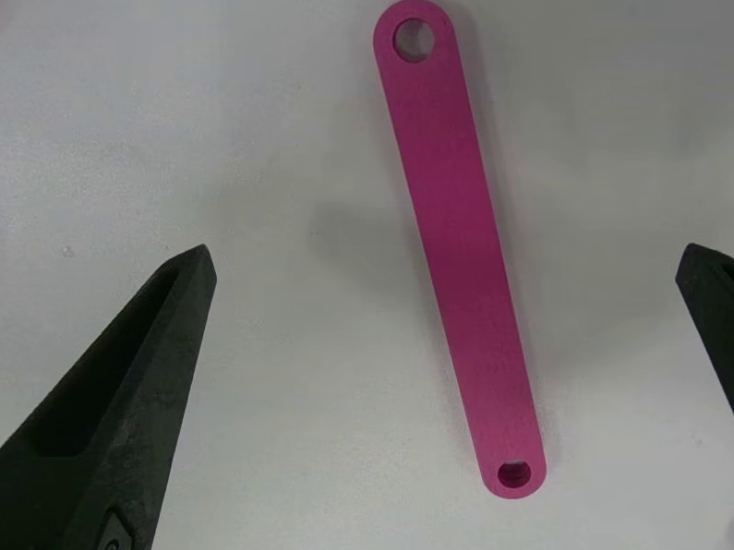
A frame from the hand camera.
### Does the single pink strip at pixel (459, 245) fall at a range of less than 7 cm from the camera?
No

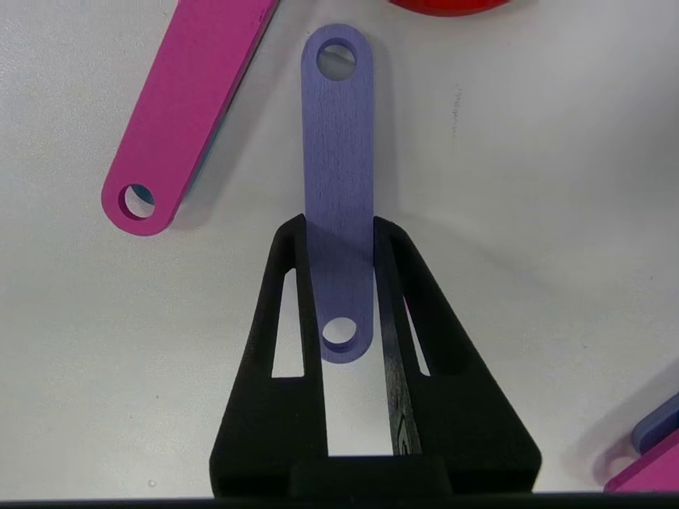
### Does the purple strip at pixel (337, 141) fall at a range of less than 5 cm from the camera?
No

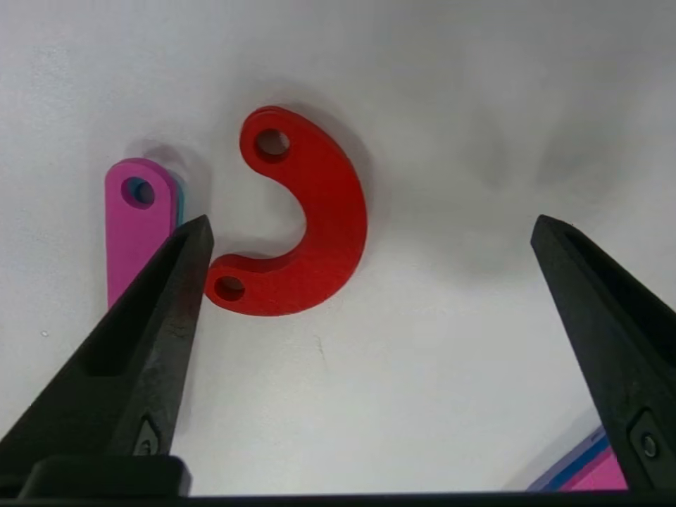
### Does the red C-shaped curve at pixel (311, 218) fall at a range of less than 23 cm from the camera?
Yes

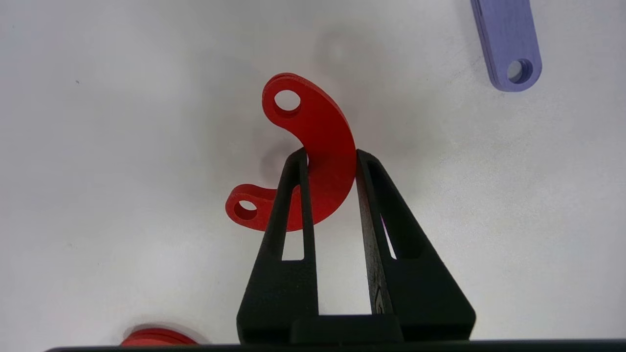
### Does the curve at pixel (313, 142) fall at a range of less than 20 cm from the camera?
Yes

